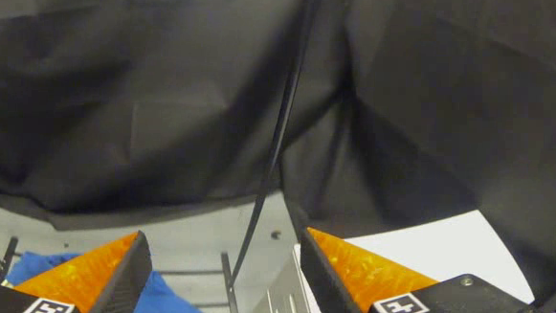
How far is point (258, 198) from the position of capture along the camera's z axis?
2.189 ft

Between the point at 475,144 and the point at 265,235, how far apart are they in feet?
2.986

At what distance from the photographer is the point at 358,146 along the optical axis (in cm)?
108.3

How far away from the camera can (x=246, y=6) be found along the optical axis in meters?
0.846

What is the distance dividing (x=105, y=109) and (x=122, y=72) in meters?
0.158

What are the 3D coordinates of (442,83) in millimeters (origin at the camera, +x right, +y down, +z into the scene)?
(430, -184, 685)

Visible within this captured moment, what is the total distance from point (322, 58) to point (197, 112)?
48.3 cm

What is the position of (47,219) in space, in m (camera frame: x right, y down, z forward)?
(-0.930, 0.358, 0.997)

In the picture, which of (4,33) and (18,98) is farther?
(18,98)

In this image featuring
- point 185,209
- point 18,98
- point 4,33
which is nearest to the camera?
point 4,33

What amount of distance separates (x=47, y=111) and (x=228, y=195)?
844mm

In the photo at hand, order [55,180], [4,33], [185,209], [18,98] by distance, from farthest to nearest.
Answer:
[185,209] > [55,180] > [18,98] > [4,33]

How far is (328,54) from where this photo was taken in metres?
1.009

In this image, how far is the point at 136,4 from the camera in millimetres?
724

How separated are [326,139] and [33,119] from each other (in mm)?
1095

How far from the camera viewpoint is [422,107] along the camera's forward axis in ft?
2.479

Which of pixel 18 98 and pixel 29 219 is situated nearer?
pixel 18 98

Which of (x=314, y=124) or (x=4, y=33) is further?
(x=314, y=124)

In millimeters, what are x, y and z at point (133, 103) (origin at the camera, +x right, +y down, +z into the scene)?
(-471, -185, 908)

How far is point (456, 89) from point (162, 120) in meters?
0.898

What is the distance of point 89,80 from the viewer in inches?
31.42

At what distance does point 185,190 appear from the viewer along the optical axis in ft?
4.013

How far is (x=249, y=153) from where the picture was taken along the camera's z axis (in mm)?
1240
